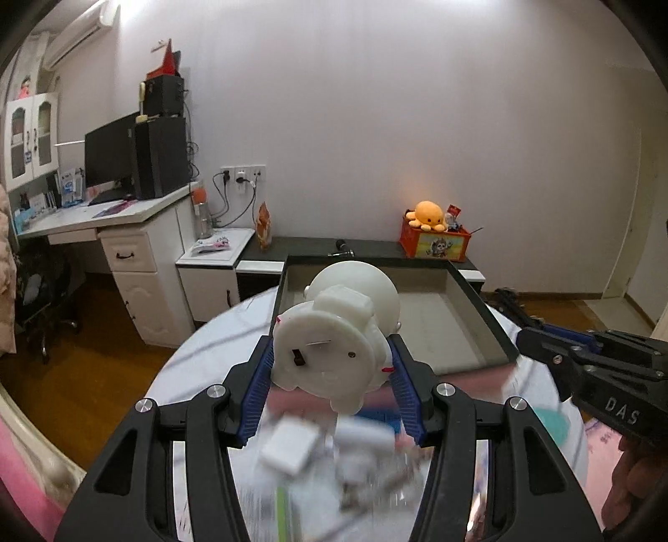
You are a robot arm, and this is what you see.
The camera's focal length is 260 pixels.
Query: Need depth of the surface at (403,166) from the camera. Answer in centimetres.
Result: 120.8
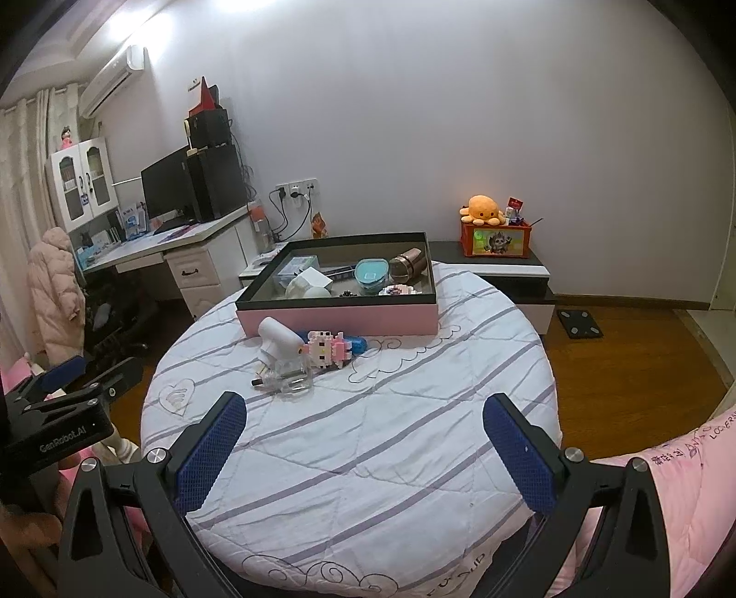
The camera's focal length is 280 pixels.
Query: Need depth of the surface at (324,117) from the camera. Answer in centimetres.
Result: 117.1
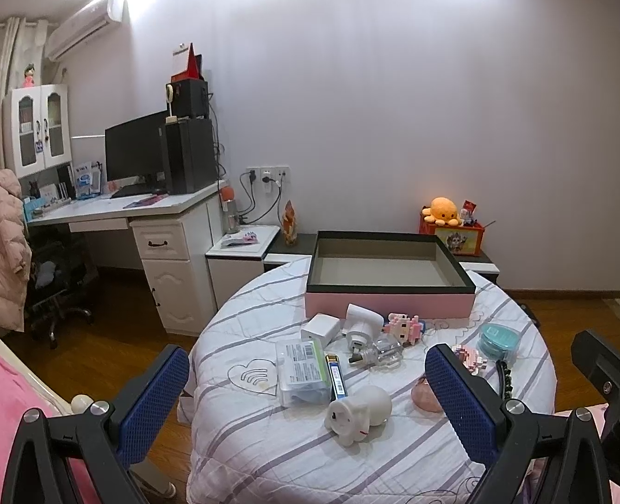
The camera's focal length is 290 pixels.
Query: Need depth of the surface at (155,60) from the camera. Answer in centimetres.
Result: 131.4
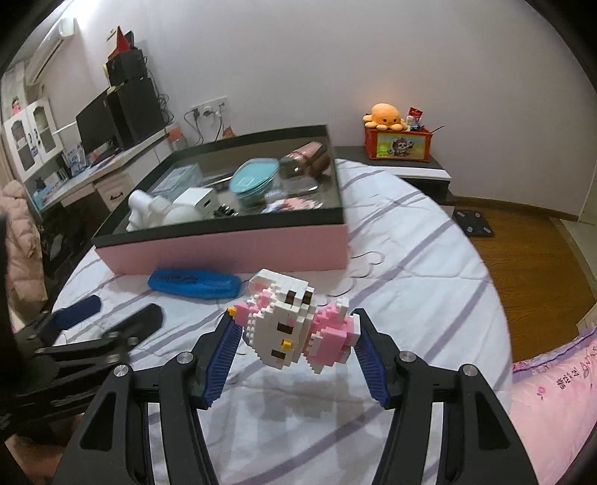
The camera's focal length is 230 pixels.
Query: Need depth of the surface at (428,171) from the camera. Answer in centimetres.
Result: 90.3
